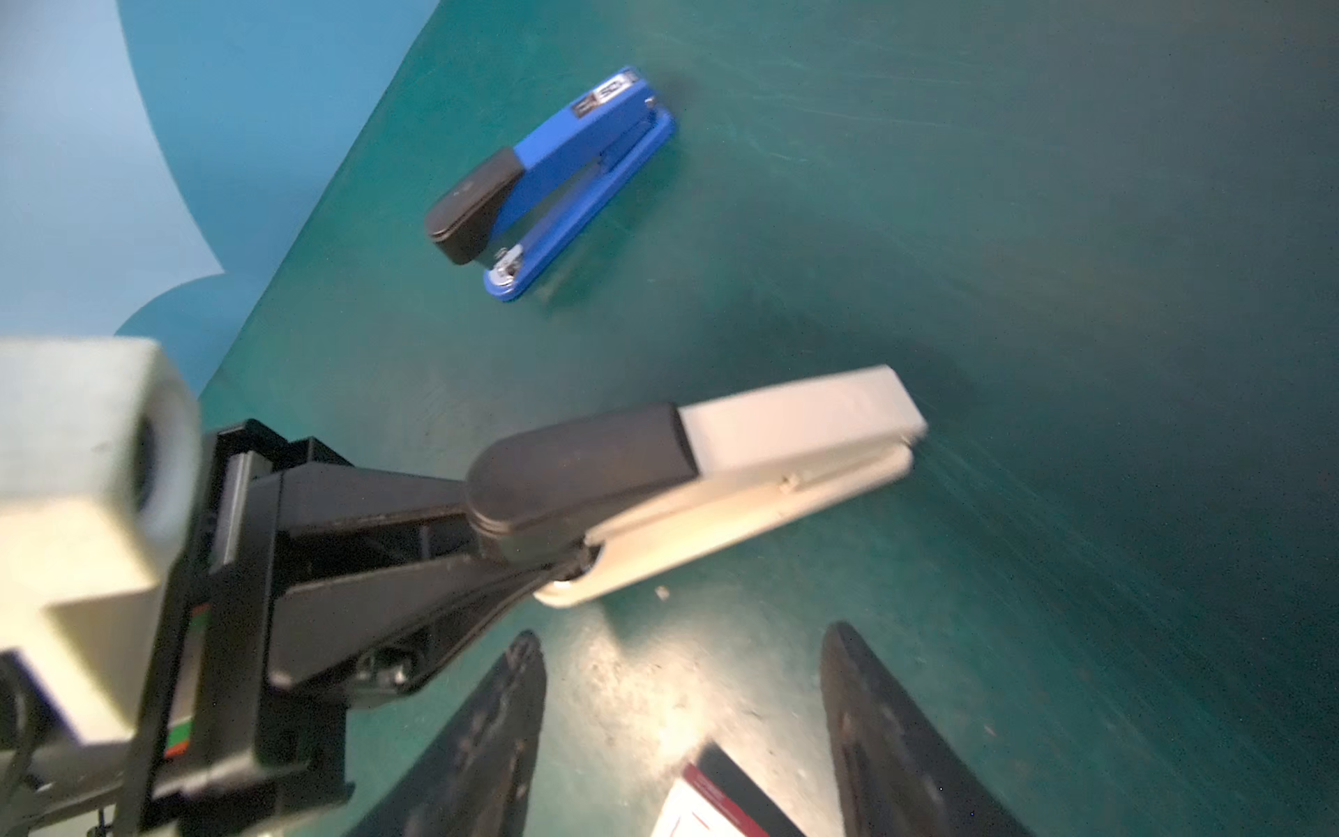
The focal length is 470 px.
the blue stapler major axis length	14 centimeters
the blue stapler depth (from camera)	26 centimeters
